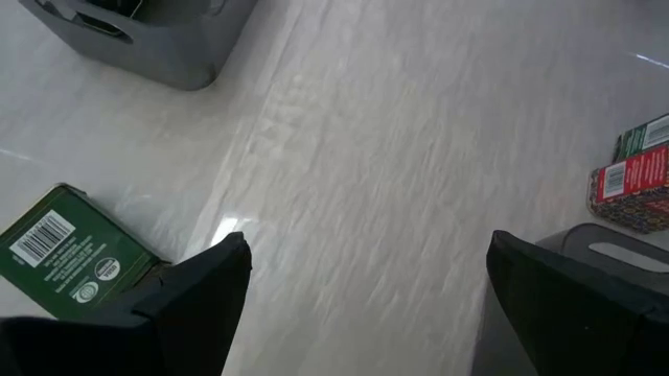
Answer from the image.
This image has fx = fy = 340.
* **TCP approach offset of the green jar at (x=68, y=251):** 8.8 cm
